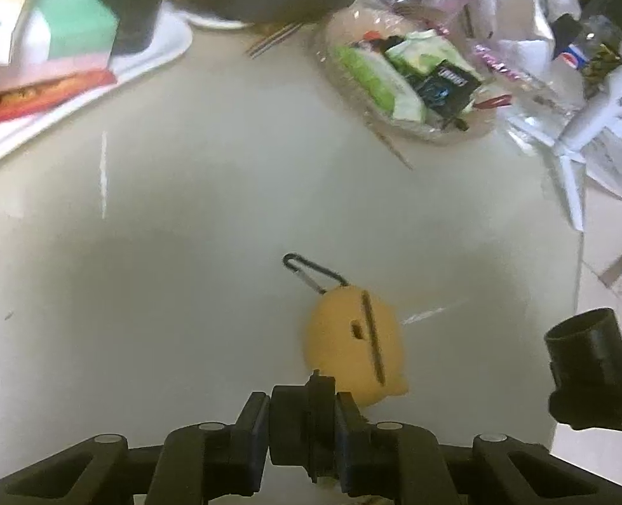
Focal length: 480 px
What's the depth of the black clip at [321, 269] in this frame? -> 0.323 m
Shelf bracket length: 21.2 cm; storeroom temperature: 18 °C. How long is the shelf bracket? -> The shelf bracket is 21.2 cm long.
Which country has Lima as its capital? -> Peru
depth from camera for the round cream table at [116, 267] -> 0.265 m
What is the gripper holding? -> Nothing that can be seen
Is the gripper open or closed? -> The gripper looks closed.
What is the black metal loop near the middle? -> A carabiner clip
